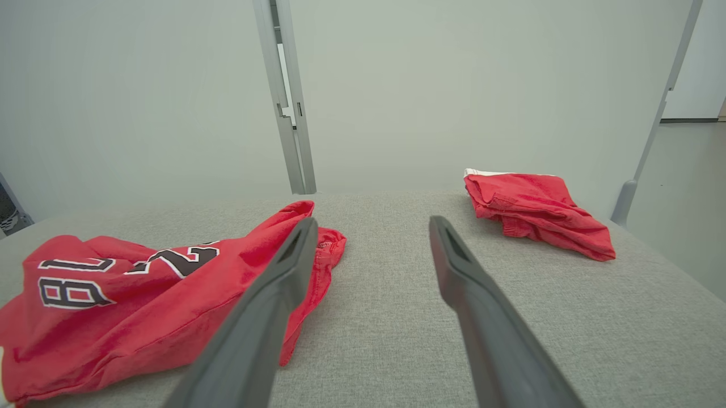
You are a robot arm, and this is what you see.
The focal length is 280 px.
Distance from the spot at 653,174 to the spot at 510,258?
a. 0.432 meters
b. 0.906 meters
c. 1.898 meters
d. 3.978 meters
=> b.
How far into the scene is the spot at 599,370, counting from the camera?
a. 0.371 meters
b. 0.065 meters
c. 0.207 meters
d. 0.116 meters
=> c.
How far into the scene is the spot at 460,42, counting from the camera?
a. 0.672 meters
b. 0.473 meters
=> a.
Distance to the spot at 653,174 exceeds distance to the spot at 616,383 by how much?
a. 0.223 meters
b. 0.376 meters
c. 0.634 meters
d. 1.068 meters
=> c.
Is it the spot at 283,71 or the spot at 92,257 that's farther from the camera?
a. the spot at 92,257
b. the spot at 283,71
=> b.
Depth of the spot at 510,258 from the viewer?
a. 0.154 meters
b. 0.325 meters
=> b.
